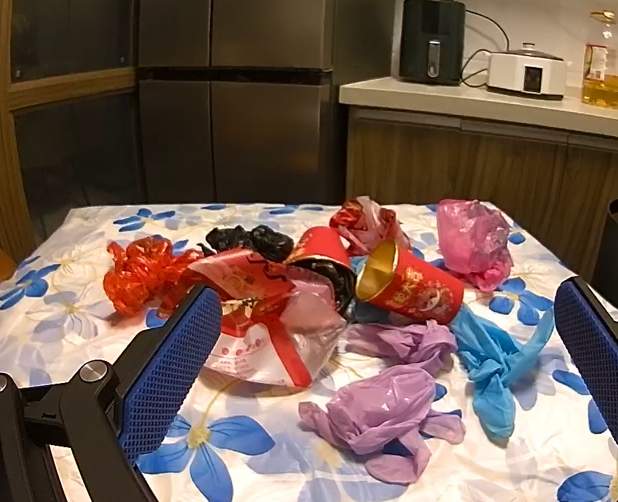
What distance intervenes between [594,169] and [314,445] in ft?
3.329

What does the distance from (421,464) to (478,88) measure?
1279 millimetres

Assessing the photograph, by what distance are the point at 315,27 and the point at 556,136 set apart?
2.260 feet

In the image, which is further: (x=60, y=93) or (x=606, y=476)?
(x=60, y=93)

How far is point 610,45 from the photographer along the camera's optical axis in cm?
93.5

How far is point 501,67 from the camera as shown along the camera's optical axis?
3.548ft

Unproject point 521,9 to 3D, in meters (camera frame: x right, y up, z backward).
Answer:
(0.778, 0.894, -1.178)

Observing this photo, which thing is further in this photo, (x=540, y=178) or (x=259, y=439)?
(x=540, y=178)

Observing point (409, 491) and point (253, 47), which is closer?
point (409, 491)

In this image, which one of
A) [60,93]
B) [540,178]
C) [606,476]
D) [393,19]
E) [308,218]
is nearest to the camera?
[606,476]

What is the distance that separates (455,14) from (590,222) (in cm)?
82.9

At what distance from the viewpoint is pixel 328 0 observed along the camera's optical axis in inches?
34.34

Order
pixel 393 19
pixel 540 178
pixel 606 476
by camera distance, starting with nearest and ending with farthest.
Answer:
pixel 606 476
pixel 540 178
pixel 393 19

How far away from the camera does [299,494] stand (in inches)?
9.33

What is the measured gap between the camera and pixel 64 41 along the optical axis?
1.010 metres

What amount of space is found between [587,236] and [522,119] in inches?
15.66

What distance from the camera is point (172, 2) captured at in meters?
1.049

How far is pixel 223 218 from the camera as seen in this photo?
2.073 ft

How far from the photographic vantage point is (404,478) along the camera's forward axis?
0.818ft

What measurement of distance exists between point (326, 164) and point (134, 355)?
1.058 meters

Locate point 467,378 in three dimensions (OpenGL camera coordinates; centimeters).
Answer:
(13.2, -11.7, -32.8)

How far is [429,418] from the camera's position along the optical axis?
293 millimetres

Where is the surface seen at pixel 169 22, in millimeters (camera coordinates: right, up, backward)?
(-473, 679, -1085)
